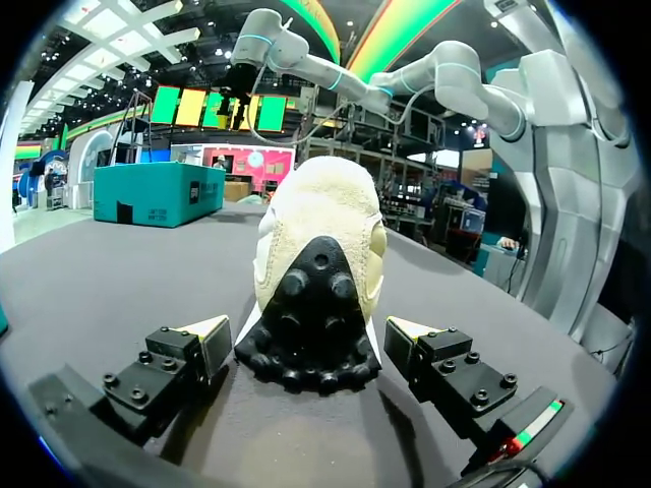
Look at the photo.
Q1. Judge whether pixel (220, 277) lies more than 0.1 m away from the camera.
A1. Yes.

